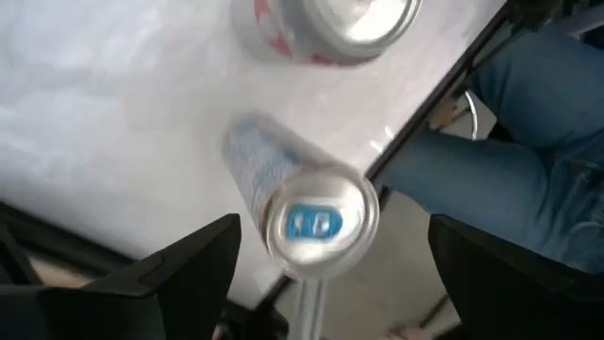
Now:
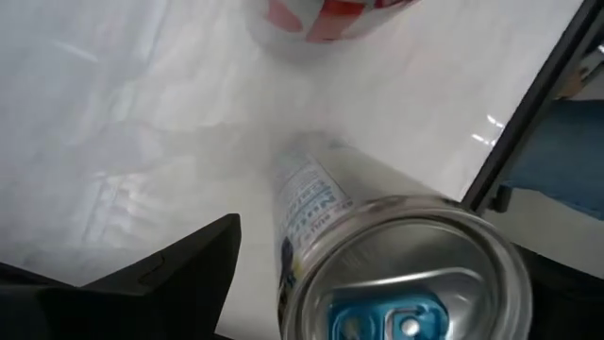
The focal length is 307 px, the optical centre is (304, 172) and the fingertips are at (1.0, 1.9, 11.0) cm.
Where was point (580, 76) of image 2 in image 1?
[452, 113]
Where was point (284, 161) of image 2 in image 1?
[248, 137]
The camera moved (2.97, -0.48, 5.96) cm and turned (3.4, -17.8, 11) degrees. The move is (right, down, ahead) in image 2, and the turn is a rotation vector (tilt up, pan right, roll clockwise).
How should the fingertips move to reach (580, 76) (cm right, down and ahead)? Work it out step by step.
In image 1: (452, 113)
Lens distortion: too large to triangulate
Depth ≈ 19.5 cm
Right of the camera ≈ 17.8 cm
Down from the camera ≈ -6.2 cm
From the fingertips = (right, down, depth) - fingertips = (17.8, -6.2, 19.5) - (1.0, 1.9, 11.0) = (16.8, -8.1, 8.5) cm
Between the fingers? no
